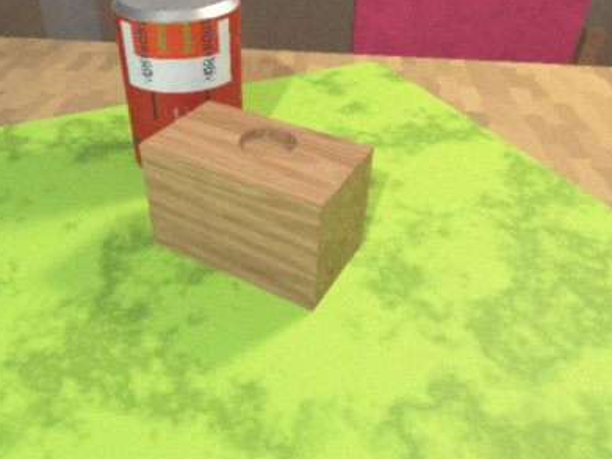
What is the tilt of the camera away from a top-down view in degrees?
51 deg.
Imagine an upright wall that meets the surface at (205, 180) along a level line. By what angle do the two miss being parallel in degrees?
0 deg.
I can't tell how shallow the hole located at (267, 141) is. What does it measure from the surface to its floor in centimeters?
0.6 cm.
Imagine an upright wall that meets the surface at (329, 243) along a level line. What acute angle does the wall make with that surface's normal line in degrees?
90 deg.
